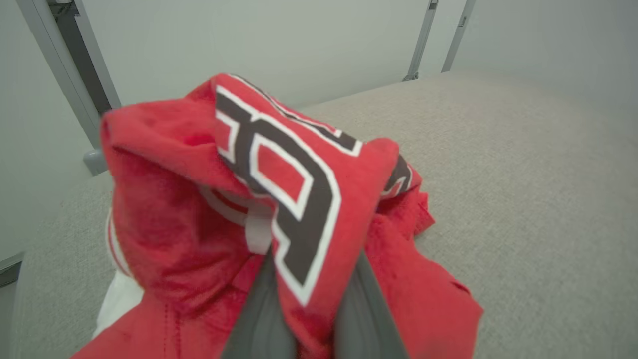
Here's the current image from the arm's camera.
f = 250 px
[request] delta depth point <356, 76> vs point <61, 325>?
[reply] about 69.5 cm
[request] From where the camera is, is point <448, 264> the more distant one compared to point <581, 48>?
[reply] nope
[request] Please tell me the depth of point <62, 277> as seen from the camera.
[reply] about 17.2 cm
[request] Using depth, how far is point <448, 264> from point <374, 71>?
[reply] about 85.1 cm
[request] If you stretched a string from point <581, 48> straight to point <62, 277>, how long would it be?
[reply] about 110.6 cm
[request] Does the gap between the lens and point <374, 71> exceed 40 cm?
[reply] yep
